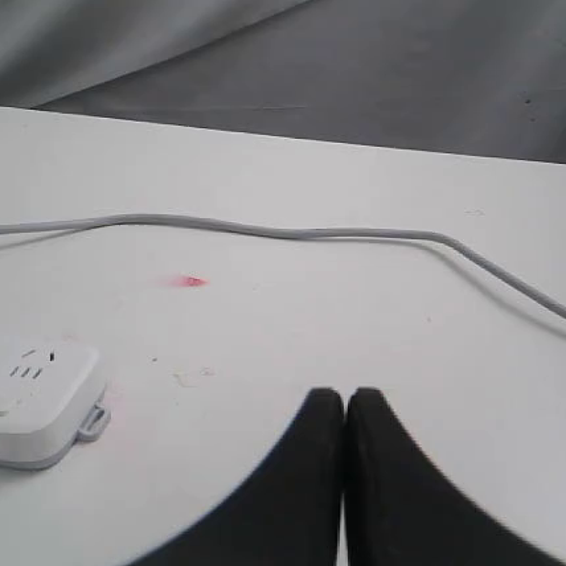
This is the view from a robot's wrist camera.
Question: Tool tip moves 5 in along its heading. Still short of the power strip at (3, 400) afterwards? (Y/N)
Answer: Y

Question: Is the power strip at (3, 400) to the gripper's left or to its right?
Answer: left

